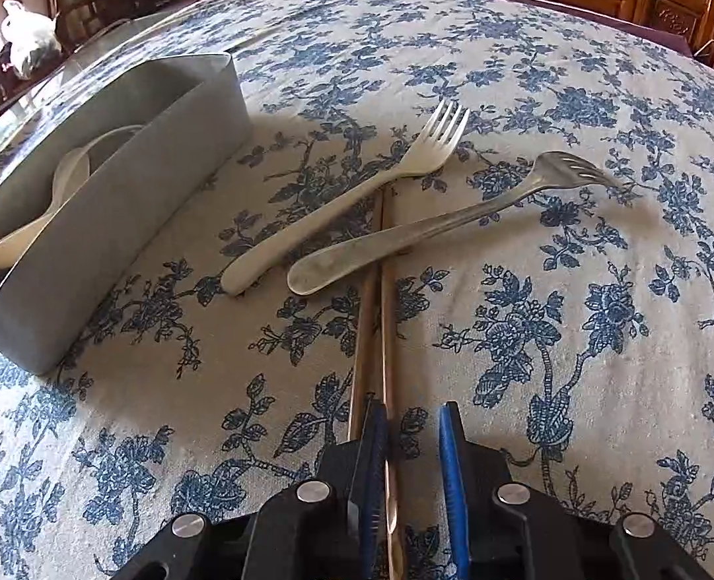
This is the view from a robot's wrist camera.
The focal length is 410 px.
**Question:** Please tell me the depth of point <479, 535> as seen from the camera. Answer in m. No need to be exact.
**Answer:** about 0.07 m

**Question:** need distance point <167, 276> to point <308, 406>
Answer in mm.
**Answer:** about 101 mm

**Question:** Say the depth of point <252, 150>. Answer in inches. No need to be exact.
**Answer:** about 9 in

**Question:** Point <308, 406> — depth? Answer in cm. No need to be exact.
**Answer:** about 14 cm

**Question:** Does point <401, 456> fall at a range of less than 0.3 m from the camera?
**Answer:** yep

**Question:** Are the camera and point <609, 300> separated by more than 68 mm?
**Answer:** yep

